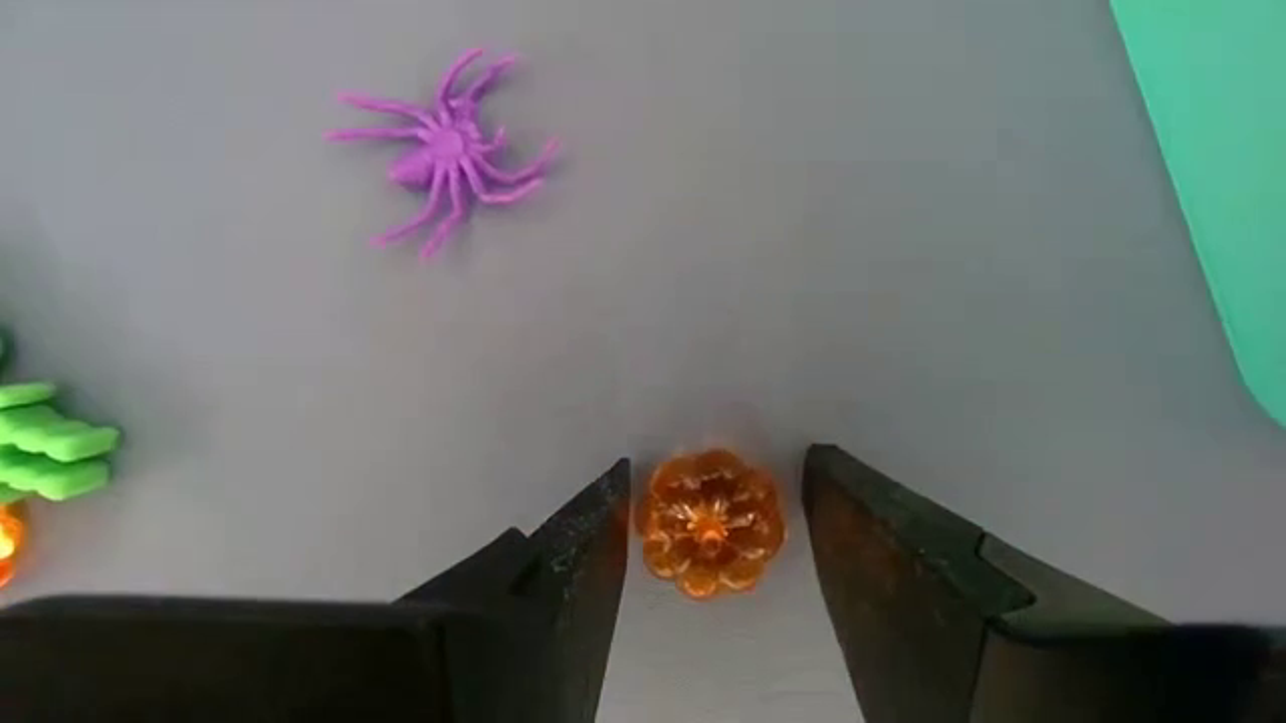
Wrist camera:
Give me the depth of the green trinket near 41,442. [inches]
Looks like 3.8 in.
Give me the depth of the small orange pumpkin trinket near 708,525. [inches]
Looks like 3.9 in.
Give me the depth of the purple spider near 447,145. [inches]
Looks like 3.8 in.
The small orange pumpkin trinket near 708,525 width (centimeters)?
2.2 cm, roughly.
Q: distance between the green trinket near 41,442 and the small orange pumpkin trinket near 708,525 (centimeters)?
Approximately 10.1 cm.
